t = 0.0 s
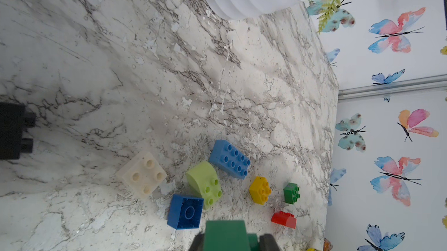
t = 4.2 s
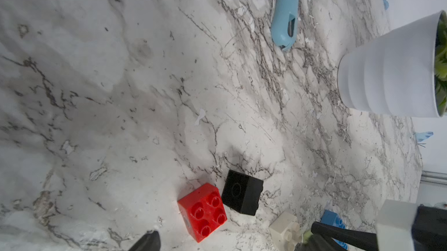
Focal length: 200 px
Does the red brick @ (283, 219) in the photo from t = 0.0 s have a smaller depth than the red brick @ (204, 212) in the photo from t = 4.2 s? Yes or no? no
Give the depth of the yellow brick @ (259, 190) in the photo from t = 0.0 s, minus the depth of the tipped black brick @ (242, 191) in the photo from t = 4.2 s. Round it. 15 cm
